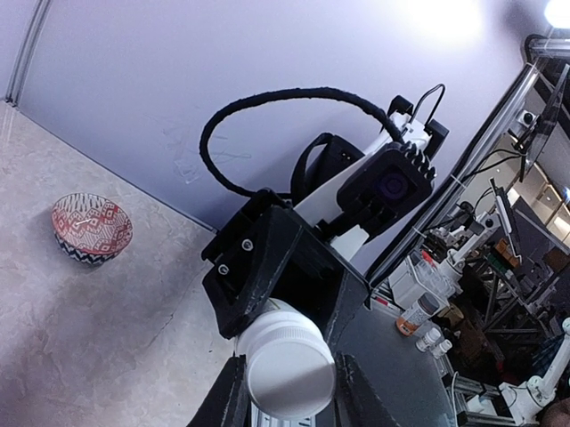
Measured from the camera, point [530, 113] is 51.8 cm away.
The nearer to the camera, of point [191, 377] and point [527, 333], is point [191, 377].
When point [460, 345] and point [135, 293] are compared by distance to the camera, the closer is point [135, 293].
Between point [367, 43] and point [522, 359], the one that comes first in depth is point [367, 43].
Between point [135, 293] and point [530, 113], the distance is 81.6 cm.
